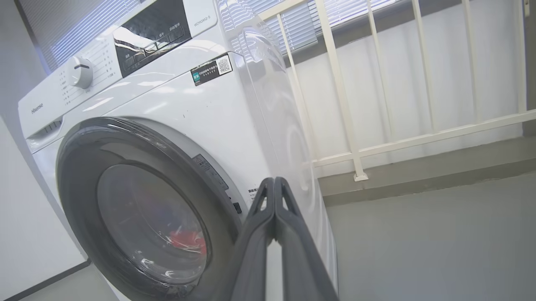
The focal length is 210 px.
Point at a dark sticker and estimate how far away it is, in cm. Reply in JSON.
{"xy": [211, 69], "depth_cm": 28.6}
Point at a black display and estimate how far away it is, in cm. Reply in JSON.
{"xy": [150, 33], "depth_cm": 29.9}
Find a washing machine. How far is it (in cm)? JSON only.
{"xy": [201, 126], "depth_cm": 30.7}
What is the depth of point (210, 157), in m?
0.32
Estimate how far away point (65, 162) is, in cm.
36.3
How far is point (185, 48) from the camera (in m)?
0.29
